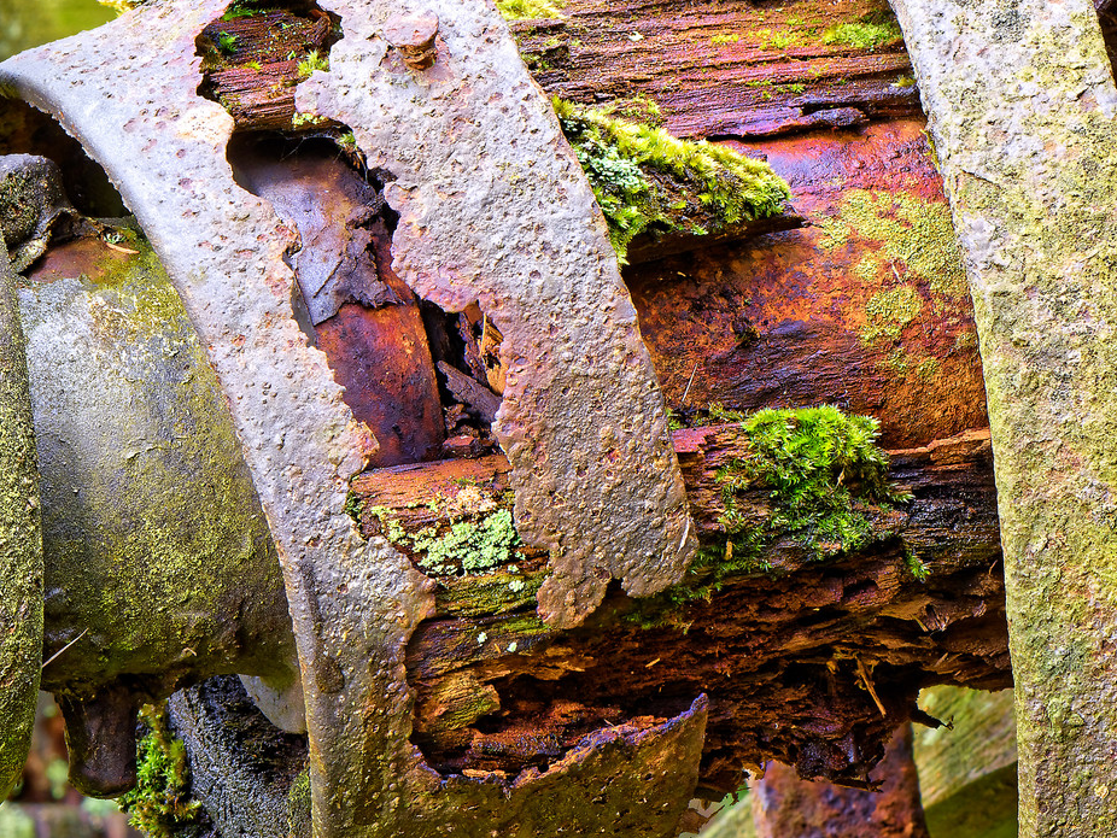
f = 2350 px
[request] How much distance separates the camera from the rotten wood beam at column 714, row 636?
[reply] The depth is 25.5 in.
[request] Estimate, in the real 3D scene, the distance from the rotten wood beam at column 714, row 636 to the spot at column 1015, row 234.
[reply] Close to 5.3 in.
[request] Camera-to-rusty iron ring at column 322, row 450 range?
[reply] The depth is 23.8 in.
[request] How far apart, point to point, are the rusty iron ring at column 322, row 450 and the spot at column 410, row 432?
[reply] Estimated: 1.8 in.
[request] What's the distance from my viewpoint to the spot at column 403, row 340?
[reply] Approximately 25.5 in.
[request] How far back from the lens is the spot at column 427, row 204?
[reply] I'd say 24.3 in.
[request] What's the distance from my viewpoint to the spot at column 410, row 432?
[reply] Approximately 25.3 in.
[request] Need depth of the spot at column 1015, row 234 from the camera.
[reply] The depth is 24.6 in.
